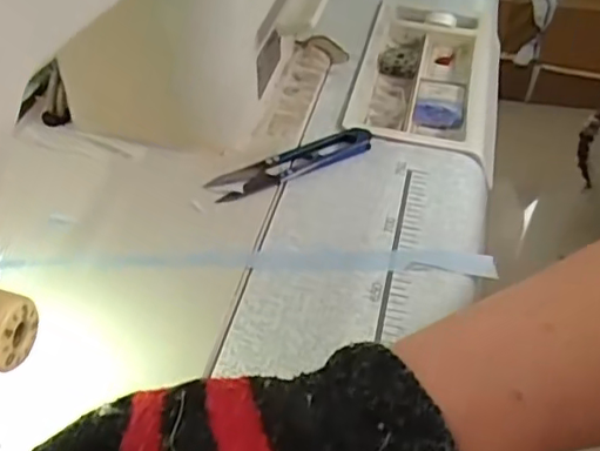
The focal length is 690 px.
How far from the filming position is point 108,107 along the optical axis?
415 mm

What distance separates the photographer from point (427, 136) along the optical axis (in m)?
0.443

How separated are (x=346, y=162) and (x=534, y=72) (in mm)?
1434

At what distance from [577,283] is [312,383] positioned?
0.125 m

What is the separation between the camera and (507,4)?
166.5 cm

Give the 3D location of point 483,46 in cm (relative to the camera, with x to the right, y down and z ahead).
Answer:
(13.9, -13.6, 53.1)

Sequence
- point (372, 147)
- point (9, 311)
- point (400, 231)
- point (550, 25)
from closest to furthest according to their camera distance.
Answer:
point (9, 311) → point (400, 231) → point (372, 147) → point (550, 25)

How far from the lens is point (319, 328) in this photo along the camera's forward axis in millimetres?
328

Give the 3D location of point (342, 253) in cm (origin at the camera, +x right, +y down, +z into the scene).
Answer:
(2.2, 1.5, 36.9)

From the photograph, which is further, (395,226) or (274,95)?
(274,95)

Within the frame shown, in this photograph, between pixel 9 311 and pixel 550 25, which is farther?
pixel 550 25

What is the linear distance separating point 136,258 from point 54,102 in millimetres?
143

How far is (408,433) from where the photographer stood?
0.754ft

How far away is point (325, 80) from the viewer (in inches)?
19.17

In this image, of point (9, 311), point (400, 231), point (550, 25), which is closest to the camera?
point (9, 311)

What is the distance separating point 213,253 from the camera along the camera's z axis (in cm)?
35.8

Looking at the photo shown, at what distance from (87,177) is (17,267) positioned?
7.3 centimetres

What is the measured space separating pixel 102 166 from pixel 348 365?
22.1 cm

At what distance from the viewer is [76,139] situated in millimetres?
421

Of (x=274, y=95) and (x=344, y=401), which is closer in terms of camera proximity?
(x=344, y=401)

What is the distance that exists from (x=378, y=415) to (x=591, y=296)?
11.3 centimetres

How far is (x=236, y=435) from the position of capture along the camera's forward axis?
0.734 feet

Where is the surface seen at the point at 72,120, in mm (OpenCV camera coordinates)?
(-141, -65, 428)
